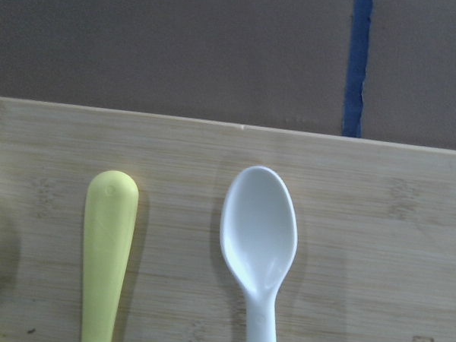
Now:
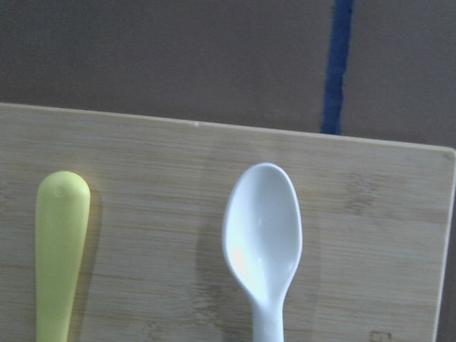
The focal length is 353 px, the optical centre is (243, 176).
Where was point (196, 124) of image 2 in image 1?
[243, 127]
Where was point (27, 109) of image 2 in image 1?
[79, 109]
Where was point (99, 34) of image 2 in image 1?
[148, 38]
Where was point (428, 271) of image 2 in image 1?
out of view
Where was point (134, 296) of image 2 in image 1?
[179, 295]
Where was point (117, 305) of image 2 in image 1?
[161, 305]
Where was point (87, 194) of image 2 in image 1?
[135, 194]
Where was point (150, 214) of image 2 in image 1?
[196, 215]
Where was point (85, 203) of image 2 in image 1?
[134, 202]
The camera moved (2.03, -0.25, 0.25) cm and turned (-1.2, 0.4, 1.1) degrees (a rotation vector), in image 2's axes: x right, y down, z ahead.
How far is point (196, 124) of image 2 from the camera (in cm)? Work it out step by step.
Match in image 1: (243, 127)
Lens distortion: small
With the camera's turn undone = (243, 127) rotated by (1.2, -0.4, -1.1) degrees = (240, 119)
Disparity in x = 240 - 196 = 44 px
Pixels from centre = 240 - 243 = -3 px
Depth = (focal length * move right - pixels from centre * move ahead) / disparity = (353 * 2.03 - (-3) * 0.25) / 44 = (716.59 - (-0.75)) / 44 = 717.34 / 44 = 16.3 cm
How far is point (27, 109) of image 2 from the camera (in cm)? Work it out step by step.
Match in image 1: (79, 109)
Lens distortion: small
With the camera's turn undone = (79, 109) rotated by (1.2, -0.4, -1.1) degrees = (74, 104)
Disparity in x = 74 - 27 = 47 px
Pixels from centre = 74 - 243 = -169 px
Depth = (focal length * move right - pixels from centre * move ahead) / disparity = (353 * 2.03 - (-169) * 0.25) / 47 = (716.59 - (-42.25)) / 47 = 758.84 / 47 = 16.1 cm
